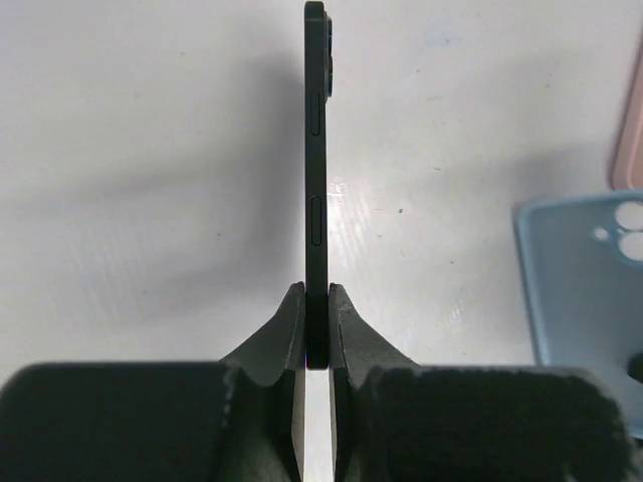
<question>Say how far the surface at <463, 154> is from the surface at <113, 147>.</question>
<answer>20.0 centimetres</answer>
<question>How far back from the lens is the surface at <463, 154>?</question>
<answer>24.5 centimetres</answer>
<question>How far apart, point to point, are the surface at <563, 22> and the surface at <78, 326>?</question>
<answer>34.4 centimetres</answer>
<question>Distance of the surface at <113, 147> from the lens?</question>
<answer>20.1 centimetres</answer>
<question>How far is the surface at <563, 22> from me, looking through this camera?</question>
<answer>25.5 centimetres</answer>
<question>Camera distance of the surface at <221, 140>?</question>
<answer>21.2 centimetres</answer>
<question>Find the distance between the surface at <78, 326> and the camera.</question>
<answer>20.2 centimetres</answer>
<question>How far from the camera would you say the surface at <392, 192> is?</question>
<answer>23.6 centimetres</answer>
